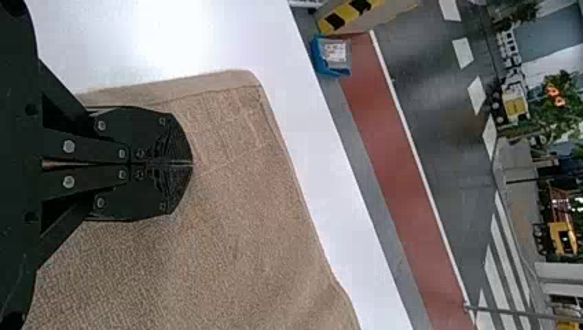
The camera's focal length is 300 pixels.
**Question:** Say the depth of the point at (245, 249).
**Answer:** 24 cm, roughly.

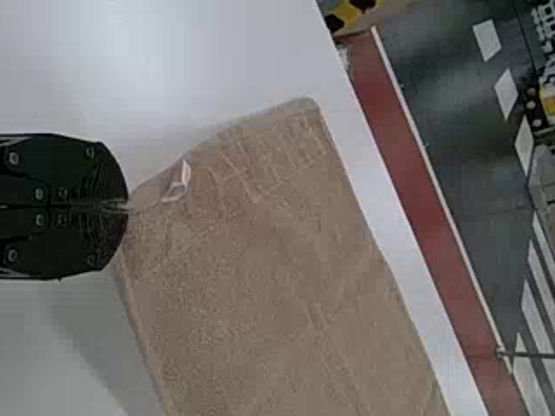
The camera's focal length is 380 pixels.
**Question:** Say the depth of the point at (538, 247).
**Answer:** 539 cm, roughly.

